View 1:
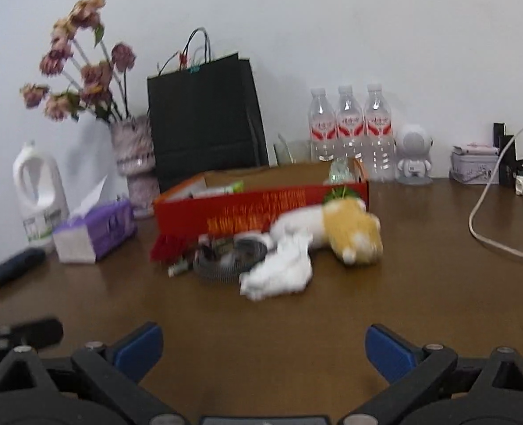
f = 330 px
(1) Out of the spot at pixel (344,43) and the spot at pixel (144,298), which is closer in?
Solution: the spot at pixel (144,298)
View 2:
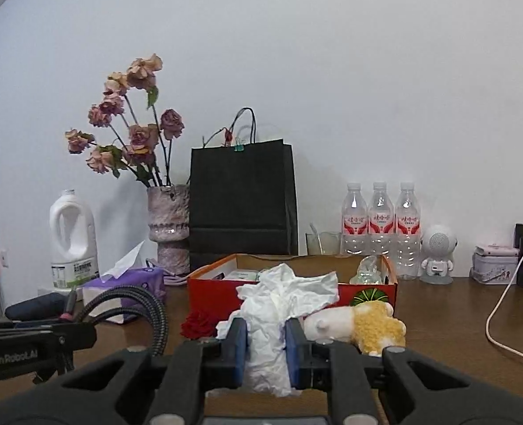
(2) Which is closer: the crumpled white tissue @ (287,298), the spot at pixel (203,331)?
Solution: the crumpled white tissue @ (287,298)
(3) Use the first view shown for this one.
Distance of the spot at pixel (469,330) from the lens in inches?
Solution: 8.3 inches
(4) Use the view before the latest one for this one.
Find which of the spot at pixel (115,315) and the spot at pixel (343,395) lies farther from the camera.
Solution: the spot at pixel (115,315)
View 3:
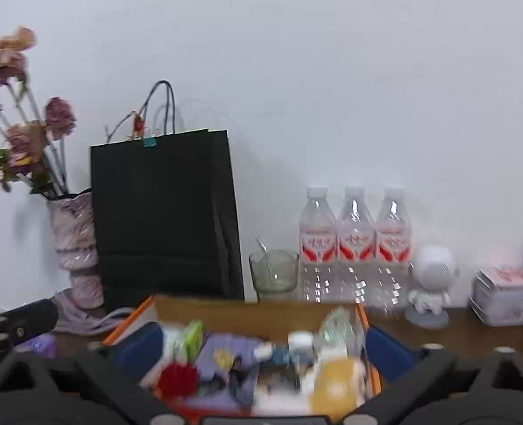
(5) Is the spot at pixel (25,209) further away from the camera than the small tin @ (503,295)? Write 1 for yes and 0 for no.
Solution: 1
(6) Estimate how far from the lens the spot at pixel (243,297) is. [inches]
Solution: 24.1 inches
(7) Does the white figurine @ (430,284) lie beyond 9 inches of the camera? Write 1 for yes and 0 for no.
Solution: 1
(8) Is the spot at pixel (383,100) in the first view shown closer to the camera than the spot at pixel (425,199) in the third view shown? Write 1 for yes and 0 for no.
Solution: 0
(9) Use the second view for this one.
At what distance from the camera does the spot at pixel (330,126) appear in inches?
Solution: 31.0 inches
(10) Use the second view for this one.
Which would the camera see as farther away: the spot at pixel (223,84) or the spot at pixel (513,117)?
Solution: the spot at pixel (223,84)
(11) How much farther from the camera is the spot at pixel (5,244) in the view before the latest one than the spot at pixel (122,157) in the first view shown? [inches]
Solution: 23.1 inches
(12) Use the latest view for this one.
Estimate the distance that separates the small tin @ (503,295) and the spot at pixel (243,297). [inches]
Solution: 18.8 inches
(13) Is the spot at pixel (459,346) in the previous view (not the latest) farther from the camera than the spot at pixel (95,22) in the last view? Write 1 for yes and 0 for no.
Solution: 0
